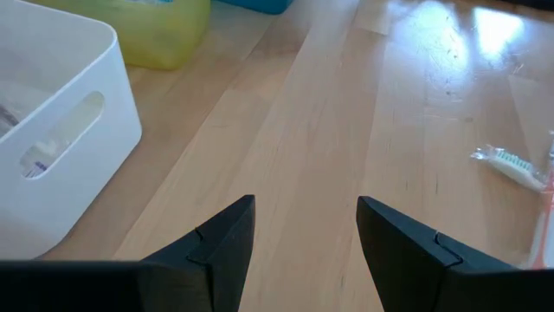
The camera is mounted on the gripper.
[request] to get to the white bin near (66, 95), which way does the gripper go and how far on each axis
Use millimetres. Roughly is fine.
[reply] 118 to the left, then 37 up, then 46 forward
